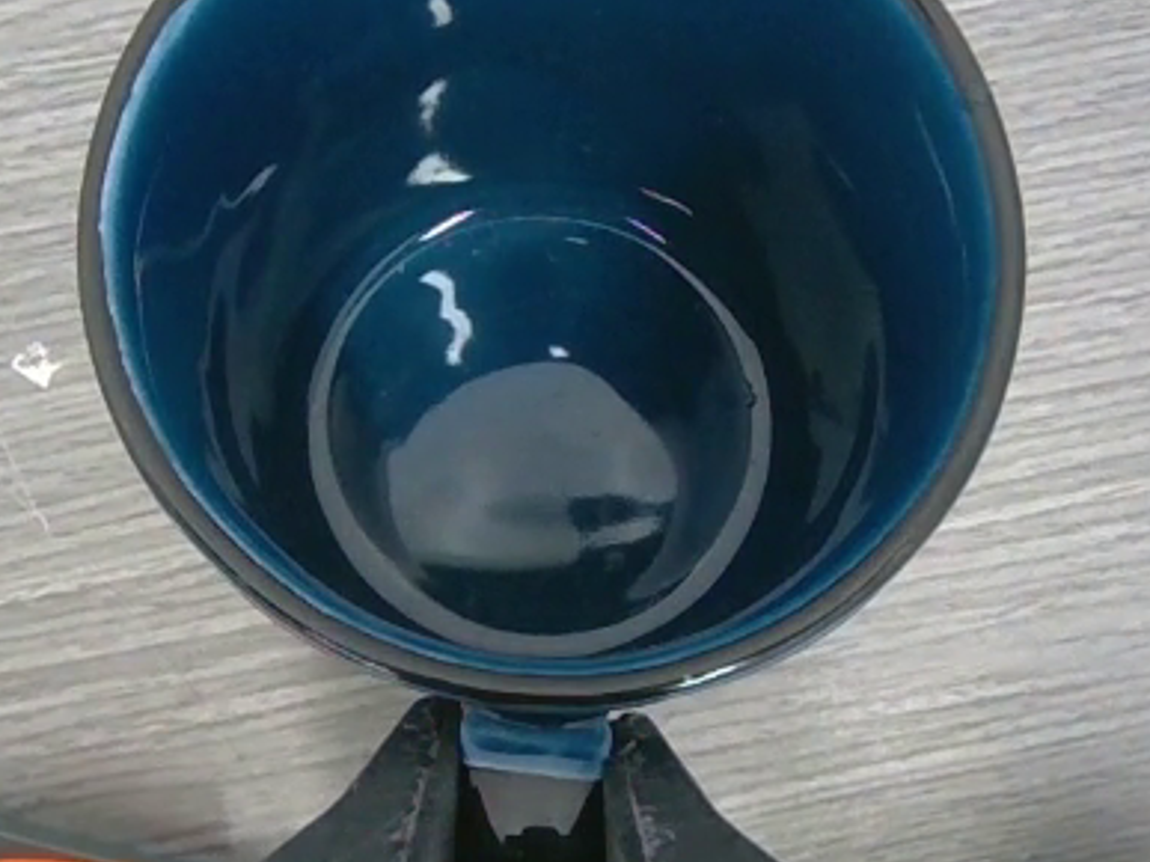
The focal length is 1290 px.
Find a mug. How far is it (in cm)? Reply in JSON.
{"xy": [551, 194], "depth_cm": 15.8}
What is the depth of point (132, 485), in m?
0.216
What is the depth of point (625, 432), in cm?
16.3
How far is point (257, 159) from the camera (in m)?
0.135
